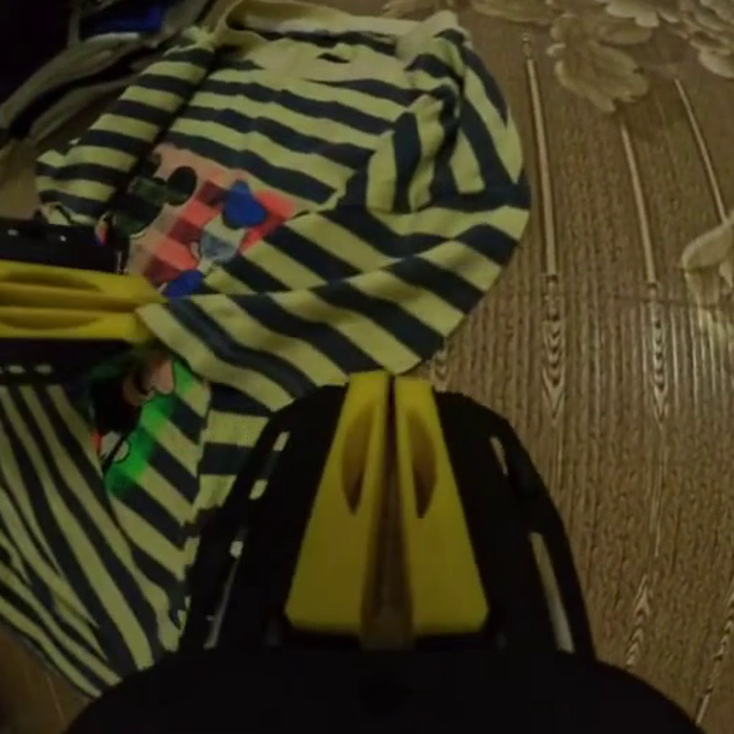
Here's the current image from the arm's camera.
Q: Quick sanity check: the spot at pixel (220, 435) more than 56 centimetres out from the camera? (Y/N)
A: N
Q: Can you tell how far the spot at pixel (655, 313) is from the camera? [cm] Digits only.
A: 23.6
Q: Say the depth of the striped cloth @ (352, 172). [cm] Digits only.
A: 31.8
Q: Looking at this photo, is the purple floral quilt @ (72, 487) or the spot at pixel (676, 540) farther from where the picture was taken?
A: purple floral quilt not found
